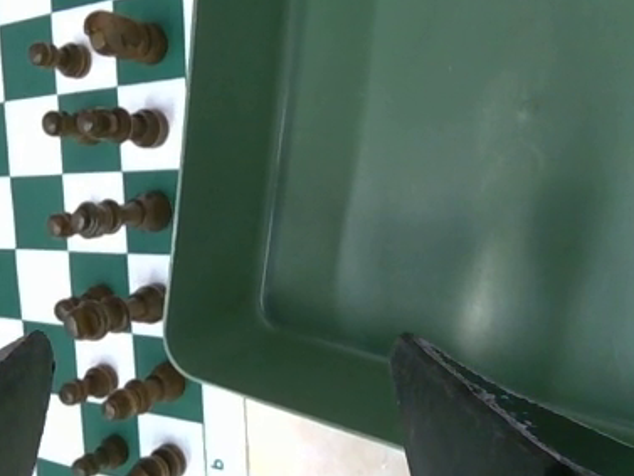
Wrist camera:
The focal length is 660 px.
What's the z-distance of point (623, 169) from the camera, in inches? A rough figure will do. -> around 8 in
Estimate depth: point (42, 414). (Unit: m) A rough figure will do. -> around 0.14 m
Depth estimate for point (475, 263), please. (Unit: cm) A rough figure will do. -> around 23 cm
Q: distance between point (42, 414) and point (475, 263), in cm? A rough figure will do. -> around 15 cm
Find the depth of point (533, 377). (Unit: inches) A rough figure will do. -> around 9 in
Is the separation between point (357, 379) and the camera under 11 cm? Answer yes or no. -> no
